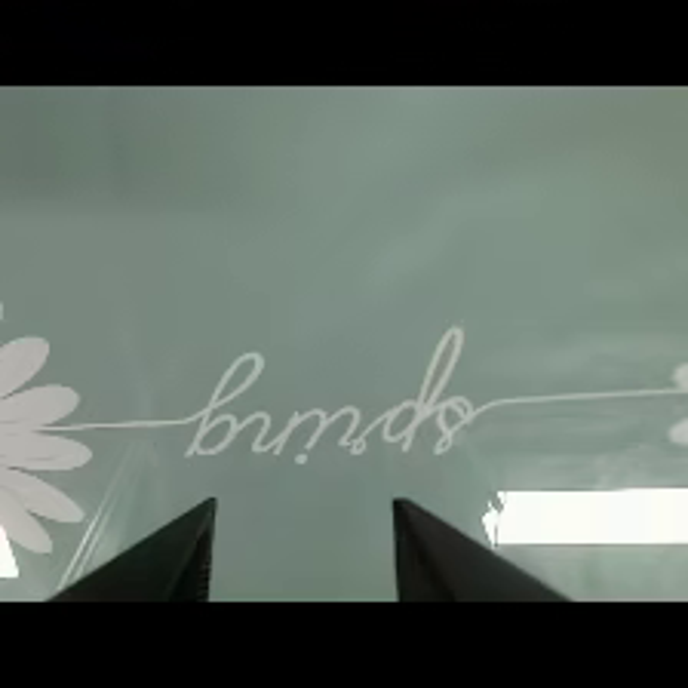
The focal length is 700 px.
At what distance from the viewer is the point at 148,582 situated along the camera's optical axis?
0.455 feet

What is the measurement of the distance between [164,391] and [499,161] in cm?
13.8

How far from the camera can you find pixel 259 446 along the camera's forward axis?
264mm

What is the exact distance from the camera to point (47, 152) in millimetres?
225

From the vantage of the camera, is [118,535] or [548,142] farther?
[118,535]

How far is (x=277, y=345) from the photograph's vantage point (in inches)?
9.78

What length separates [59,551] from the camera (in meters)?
0.285

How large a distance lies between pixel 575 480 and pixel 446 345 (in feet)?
0.247

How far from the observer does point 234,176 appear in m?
0.226

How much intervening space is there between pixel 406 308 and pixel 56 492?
0.152 meters

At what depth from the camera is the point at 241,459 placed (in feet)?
0.875

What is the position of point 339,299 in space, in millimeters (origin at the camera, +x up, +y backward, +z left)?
(28, -241, -14)

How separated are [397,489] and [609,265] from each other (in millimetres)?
109

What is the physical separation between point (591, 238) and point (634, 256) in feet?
0.052

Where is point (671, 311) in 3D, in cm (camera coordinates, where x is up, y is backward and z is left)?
(2.4, -23.9, -12.6)

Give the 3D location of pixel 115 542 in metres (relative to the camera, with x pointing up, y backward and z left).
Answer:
(-0.064, -0.283, 0.074)

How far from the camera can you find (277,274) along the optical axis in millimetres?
239

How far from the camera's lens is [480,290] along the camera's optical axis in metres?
0.238

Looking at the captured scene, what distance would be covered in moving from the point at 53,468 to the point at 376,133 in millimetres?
170
